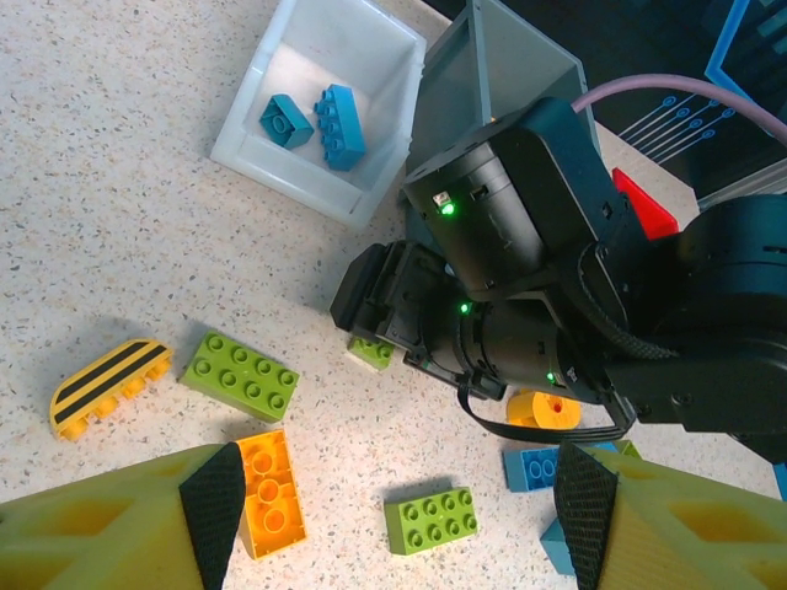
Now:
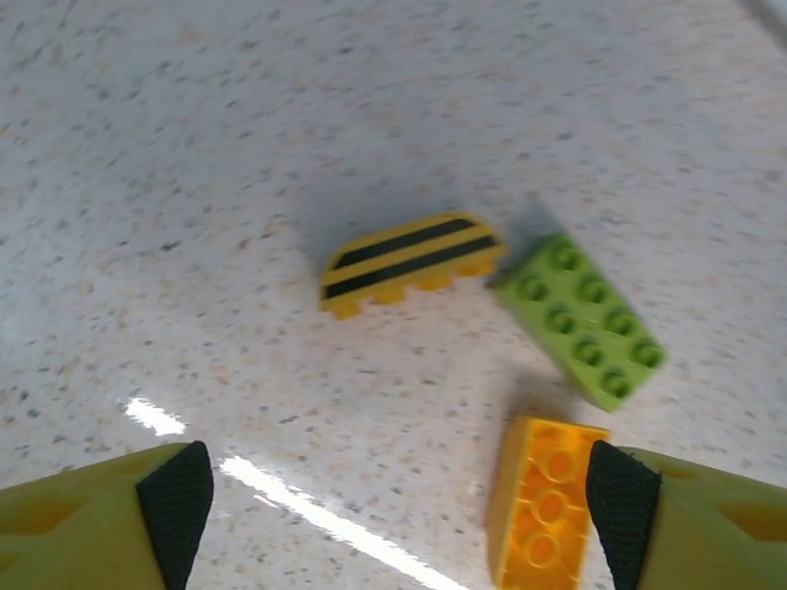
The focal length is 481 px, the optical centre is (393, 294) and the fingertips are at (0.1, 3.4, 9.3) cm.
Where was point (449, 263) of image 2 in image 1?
[138, 371]
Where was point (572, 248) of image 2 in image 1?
[218, 336]
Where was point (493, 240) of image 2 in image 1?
[163, 347]
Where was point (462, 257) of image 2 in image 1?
[146, 364]
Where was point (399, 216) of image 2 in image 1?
[95, 360]
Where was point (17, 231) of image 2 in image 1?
out of view
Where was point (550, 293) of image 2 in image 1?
[214, 365]
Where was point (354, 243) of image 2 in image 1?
[65, 383]
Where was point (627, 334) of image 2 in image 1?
[270, 371]
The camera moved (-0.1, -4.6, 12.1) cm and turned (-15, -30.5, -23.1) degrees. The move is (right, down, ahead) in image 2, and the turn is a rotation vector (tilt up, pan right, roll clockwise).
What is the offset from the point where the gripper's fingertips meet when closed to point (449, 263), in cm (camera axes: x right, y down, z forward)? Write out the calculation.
Same point in image 1: (138, 371)
Lens distortion: small
With the camera's turn undone = (138, 371) rotated by (15, 30.5, 23.1) degrees = (424, 197)
Parallax in y = 197 - 263 = -66 px
Pixels from centre = 197 - 294 = -97 px
Depth = (focal length * move down - pixels from centre * move ahead) / parallax = (481 * (-4.6) - (-97) * 12.1) / (-66) = (-2212.6 - (-1173.7)) / (-66) = -1038.9 / (-66) = 15.7 cm
Right of the camera = (x - centre x) * depth / focal length = (449 - 393) * 15.7 / 481 = 1.8 cm
Down from the camera = (y - centre y) * depth / focal length = (263 - 294) * 15.7 / 481 = -1.0 cm
From the fingertips = (right, down, depth) - fingertips = (1.8, -1.0, 15.7) - (0.1, 3.4, 9.3) = (1.7, -4.4, 6.4) cm
Is that point where the fingertips would close? no
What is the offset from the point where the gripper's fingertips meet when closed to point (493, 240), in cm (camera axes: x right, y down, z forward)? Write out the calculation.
Same point in image 1: (163, 347)
Lens distortion: small
With the camera's turn undone = (163, 347) rotated by (15, 30.5, 23.1) degrees = (451, 183)
Parallax in y = 183 - 240 = -57 px
Pixels from centre = 183 - 294 = -111 px
Depth = (focal length * move down - pixels from centre * move ahead) / parallax = (481 * (-4.6) - (-111) * 12.1) / (-57) = (-2212.6 - (-1343.1)) / (-57) = -869.5 / (-57) = 15.3 cm
Right of the camera = (x - centre x) * depth / focal length = (493 - 393) * 15.3 / 481 = 3.2 cm
Down from the camera = (y - centre y) * depth / focal length = (240 - 294) * 15.3 / 481 = -1.7 cm
From the fingertips = (right, down, depth) - fingertips = (3.2, -1.7, 15.3) - (0.1, 3.4, 9.3) = (3.1, -5.1, 6.0) cm
Is that point where the fingertips would close? no
